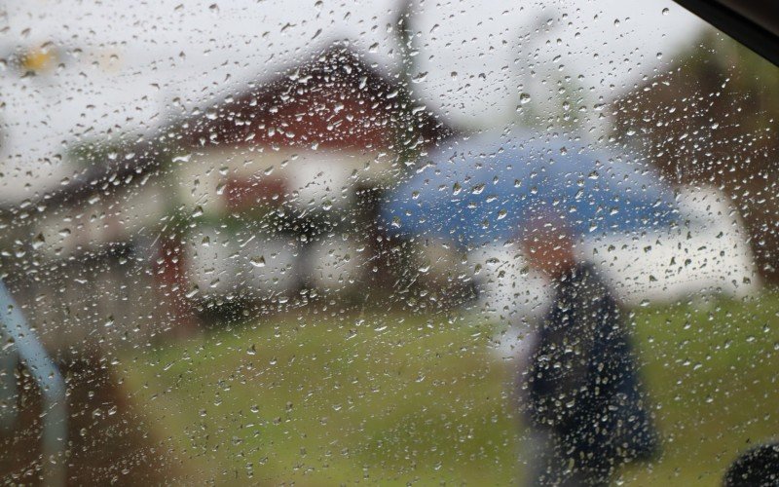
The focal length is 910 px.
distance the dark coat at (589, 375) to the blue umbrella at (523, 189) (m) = 0.7
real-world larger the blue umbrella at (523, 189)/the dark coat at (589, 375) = blue umbrella
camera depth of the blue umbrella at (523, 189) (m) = 3.3
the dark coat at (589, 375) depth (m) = 3.4
